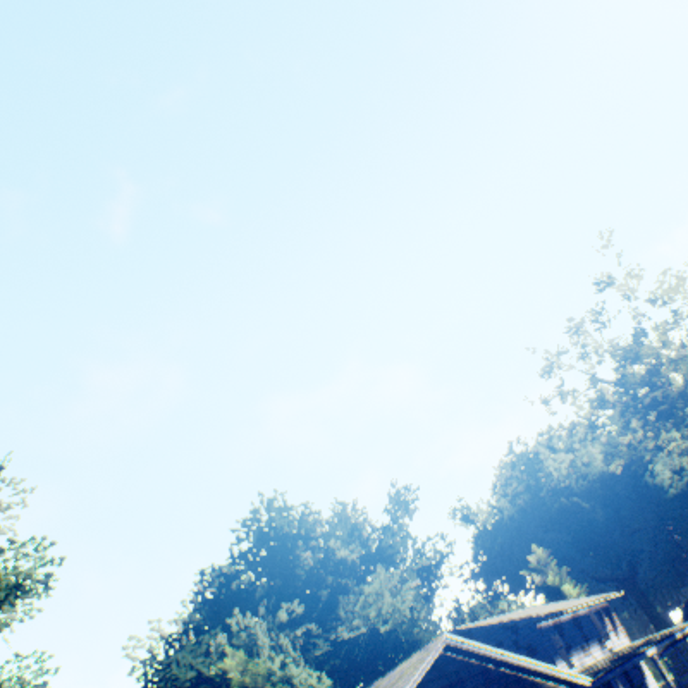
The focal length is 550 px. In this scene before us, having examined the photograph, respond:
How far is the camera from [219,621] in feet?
161

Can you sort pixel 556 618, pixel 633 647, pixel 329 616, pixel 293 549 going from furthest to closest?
pixel 293 549
pixel 329 616
pixel 556 618
pixel 633 647

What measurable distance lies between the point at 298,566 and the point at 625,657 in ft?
99.5

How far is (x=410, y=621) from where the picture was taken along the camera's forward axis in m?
42.6

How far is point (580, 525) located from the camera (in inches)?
2905

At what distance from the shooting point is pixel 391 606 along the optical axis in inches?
1641

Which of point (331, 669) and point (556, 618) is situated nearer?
point (556, 618)

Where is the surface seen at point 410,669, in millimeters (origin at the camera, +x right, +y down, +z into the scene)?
(1681, 7527, 12914)

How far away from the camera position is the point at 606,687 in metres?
29.9

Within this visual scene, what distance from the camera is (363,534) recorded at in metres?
55.5

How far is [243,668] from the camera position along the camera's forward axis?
122 ft

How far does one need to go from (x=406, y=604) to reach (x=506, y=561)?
43348mm

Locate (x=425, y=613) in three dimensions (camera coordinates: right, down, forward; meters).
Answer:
(6.67, 20.42, 42.09)

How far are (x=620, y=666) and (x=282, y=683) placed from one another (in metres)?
25.0

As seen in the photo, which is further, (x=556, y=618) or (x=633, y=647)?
(x=556, y=618)

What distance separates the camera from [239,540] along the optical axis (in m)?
51.1

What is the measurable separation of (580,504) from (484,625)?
1983 inches

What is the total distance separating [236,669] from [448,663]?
27728 millimetres

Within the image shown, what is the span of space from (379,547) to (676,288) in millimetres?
34919

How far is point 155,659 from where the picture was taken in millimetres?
52757

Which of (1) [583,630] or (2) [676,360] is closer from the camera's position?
(2) [676,360]

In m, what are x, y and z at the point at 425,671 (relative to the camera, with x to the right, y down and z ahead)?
(2.11, 7.86, 13.35)

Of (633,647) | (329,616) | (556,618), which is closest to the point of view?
(633,647)
